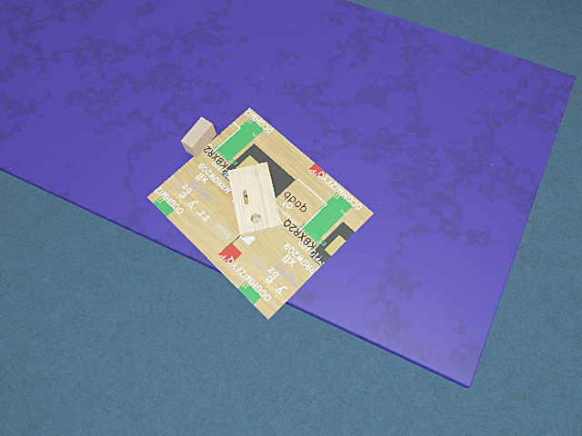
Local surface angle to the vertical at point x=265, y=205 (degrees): 90
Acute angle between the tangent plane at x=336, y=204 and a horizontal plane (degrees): 0
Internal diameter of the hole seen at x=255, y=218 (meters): 0.02
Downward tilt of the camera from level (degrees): 69
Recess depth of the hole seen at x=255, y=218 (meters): 0.02
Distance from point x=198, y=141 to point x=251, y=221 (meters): 0.20
